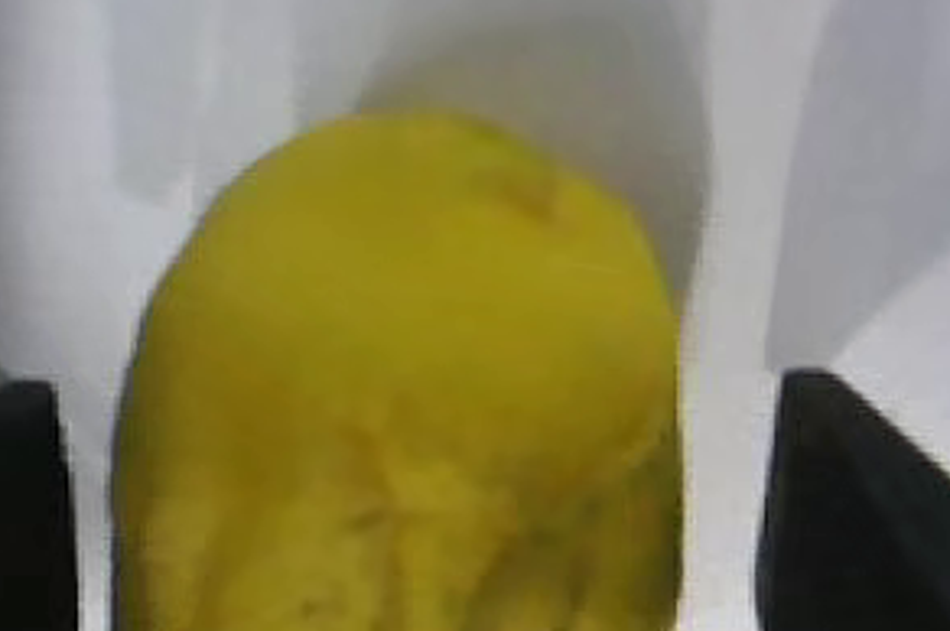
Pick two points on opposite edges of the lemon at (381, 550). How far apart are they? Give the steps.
Actual size ≈ 3.9 cm
Edges: (120, 546), (679, 555)
Apparent size = √((679 - 120)² + (555 - 546)²) = 559 px
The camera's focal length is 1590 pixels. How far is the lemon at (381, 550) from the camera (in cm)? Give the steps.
Depth = focal length · actual size / apparent size = 1590 · 3.9 / 559 = 11.1 cm
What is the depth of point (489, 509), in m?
0.102
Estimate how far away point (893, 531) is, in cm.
9.4
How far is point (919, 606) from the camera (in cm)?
8.8
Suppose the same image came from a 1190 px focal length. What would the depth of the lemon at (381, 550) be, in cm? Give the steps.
Depth = focal length · actual size / apparent size = 1190 · 3.9 / 559 = 8.3 cm
